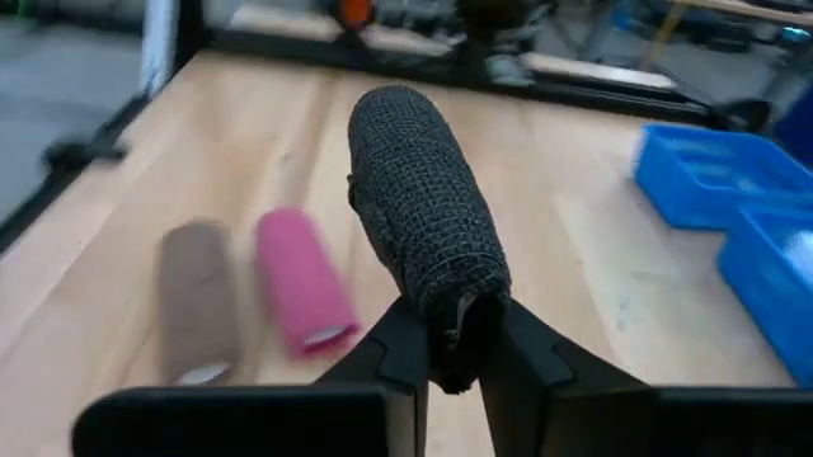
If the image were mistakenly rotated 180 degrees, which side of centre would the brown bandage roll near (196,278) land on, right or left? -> right
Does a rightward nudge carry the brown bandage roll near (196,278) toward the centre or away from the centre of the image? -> toward the centre
